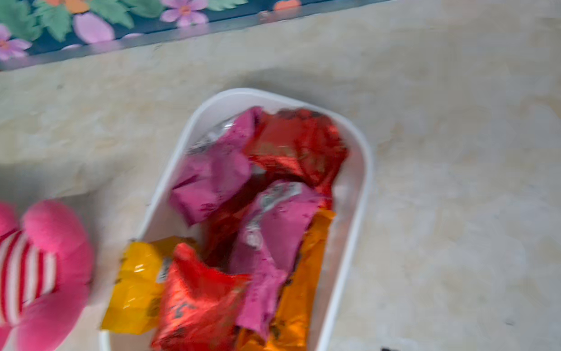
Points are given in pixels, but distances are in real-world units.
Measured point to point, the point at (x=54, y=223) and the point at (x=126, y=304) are 11 cm apart.
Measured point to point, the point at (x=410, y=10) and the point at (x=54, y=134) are 44 cm apart.
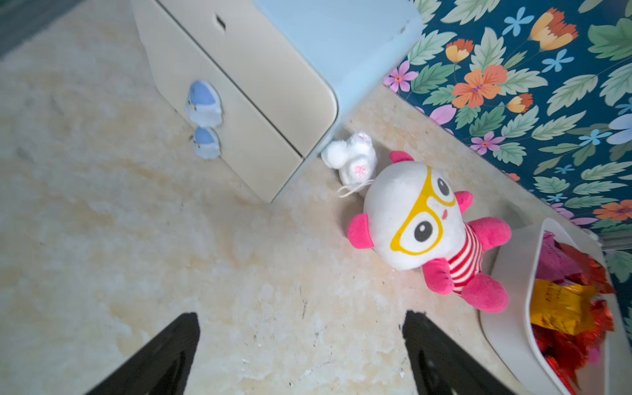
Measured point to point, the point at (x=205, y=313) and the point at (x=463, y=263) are 29 cm apart.
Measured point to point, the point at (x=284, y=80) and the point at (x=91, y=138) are 21 cm apart.
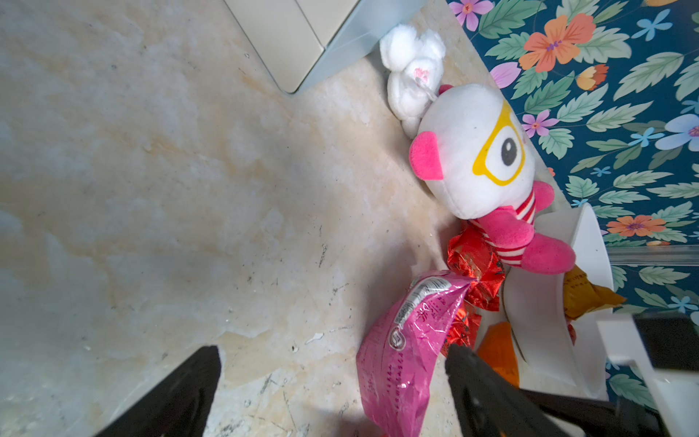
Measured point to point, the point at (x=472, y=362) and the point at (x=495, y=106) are 19 cm apart.
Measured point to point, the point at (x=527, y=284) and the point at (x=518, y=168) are 17 cm apart.
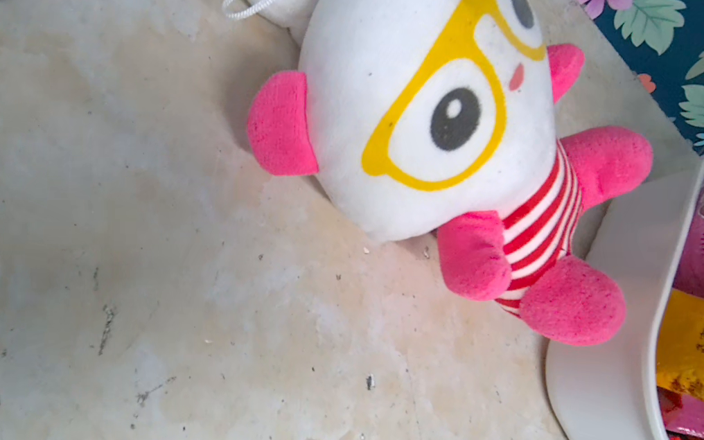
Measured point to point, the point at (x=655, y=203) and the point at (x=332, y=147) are 28 cm apart.
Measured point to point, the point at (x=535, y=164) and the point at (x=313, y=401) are 14 cm apart.
